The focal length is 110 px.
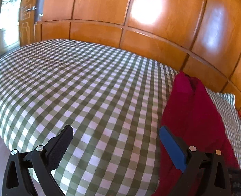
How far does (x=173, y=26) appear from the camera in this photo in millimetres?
407

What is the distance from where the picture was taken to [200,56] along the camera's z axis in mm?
444

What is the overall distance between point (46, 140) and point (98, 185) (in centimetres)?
11.0

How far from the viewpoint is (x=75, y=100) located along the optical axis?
219 millimetres

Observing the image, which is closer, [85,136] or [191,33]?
[85,136]

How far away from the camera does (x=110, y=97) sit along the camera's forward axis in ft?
0.821

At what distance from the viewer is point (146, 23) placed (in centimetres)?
44.7

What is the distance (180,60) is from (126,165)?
1.943ft

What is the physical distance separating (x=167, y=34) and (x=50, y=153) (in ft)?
2.046

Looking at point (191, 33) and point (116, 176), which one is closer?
point (116, 176)

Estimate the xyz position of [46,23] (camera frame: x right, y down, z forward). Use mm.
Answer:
(-618, -629, 557)

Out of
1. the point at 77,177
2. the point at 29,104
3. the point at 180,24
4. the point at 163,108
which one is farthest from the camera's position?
the point at 180,24

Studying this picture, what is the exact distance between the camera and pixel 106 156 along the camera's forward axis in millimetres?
144

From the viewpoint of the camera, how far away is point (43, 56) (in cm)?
34.7

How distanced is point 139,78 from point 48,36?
870mm

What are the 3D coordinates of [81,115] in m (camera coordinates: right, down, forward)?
(-0.075, 0.033, 0.193)

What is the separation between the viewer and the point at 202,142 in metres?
0.161
